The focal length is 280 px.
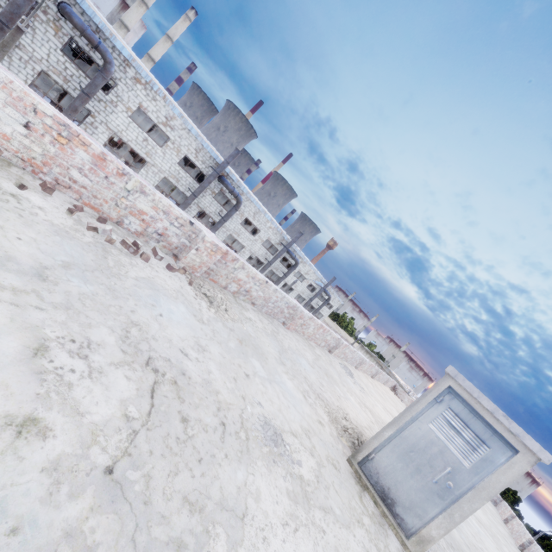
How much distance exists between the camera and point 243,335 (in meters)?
5.24

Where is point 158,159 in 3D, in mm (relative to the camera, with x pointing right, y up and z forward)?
(-9384, 9316, 22000)

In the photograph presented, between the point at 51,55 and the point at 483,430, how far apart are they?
24.9 m

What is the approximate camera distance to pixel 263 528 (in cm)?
222

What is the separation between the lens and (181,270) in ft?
16.4

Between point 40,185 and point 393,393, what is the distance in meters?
27.6

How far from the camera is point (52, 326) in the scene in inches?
81.7

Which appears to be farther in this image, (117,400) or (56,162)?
(56,162)

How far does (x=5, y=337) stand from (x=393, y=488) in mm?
5126

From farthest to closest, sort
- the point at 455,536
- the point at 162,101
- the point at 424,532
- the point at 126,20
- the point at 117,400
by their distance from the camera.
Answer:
the point at 126,20 > the point at 162,101 > the point at 455,536 > the point at 424,532 > the point at 117,400

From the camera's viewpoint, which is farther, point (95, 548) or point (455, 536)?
point (455, 536)

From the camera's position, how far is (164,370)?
270 centimetres

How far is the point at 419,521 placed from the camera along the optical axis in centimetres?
391

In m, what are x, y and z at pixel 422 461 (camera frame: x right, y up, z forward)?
(2.21, -2.79, 4.16)

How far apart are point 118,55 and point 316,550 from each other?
24.3 metres

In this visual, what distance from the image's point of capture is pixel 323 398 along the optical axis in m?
6.22

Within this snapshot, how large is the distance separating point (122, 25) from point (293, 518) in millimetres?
85646

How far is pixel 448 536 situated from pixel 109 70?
2494cm

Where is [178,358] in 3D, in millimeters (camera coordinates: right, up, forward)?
(-1070, -908, 3043)

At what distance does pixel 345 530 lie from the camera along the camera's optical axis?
3.09m

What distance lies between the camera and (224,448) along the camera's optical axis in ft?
8.39

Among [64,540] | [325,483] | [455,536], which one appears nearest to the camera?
[64,540]

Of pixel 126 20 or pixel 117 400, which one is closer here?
pixel 117 400
